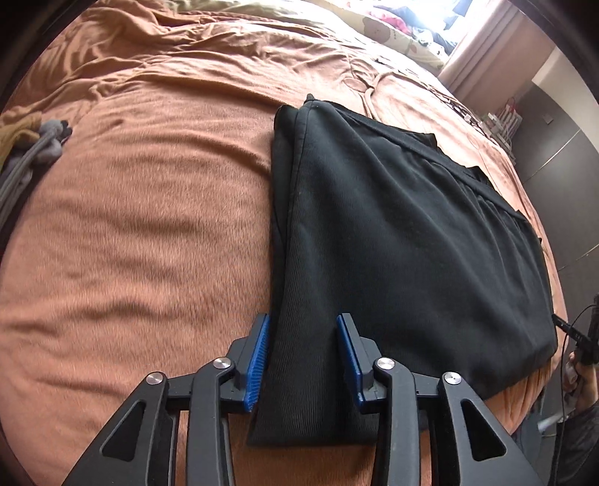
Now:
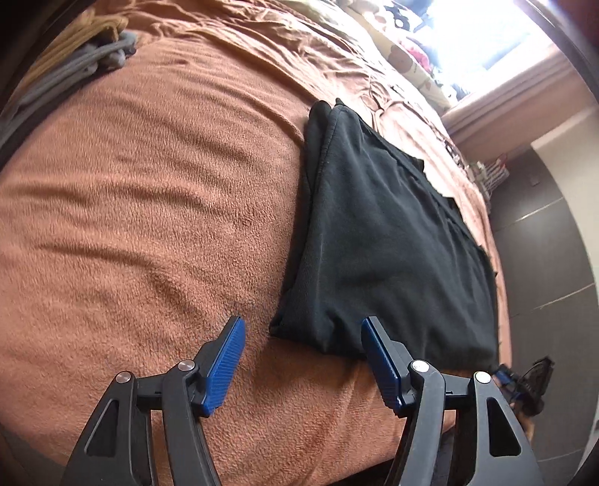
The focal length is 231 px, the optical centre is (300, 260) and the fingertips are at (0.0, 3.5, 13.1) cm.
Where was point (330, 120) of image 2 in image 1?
[298, 126]
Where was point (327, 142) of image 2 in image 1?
[297, 160]
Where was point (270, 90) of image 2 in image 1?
[222, 114]
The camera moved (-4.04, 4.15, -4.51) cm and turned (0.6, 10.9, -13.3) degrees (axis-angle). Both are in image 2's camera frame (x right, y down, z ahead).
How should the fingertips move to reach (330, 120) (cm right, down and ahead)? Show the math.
Same point in image 1: (298, 126)
Lens distortion: noticeable, but triangulation still works here
With the camera's turn undone = (298, 126) rotated by (-0.6, -10.9, 13.3) degrees = (285, 126)
Shift in x = 285 - 330 = -45 px
Pixels from centre = 285 - 300 = -15 px
Depth = (focal length × move right - pixels from centre × move ahead) / shift = (231 × (-4.04) - (-15) × (-4.51)) / (-45) = (-933.24 - 67.65) / (-45) = -1000.89 / (-45) = 22.2 cm
Right of the camera ≈ 3.4 cm
Down from the camera ≈ -15.7 cm
From the fingertips = (right, down, depth) - fingertips = (3.4, -15.7, 22.2) - (0.0, 3.5, 13.1) = (3.4, -19.2, 9.1) cm
If I closed now, would that point be between the fingertips? no
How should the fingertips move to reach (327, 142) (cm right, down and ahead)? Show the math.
Same point in image 1: (297, 160)
Lens distortion: noticeable, but triangulation still works here
With the camera's turn undone = (297, 160) rotated by (-0.6, -10.9, 13.3) degrees = (276, 159)
Shift in x = 276 - 327 = -51 px
Pixels from centre = 276 - 300 = -24 px
Depth = (focal length × move right - pixels from centre × move ahead) / shift = (231 × (-4.04) - (-24) × (-4.51)) / (-51) = (-933.24 - 108.24) / (-51) = -1041.48 / (-51) = 20.4 cm
Right of the camera ≈ 2.7 cm
Down from the camera ≈ -11.5 cm
From the fingertips = (right, down, depth) - fingertips = (2.7, -11.5, 20.4) - (0.0, 3.5, 13.1) = (2.7, -15.0, 7.3) cm
If I closed now, would that point be between the fingertips? no
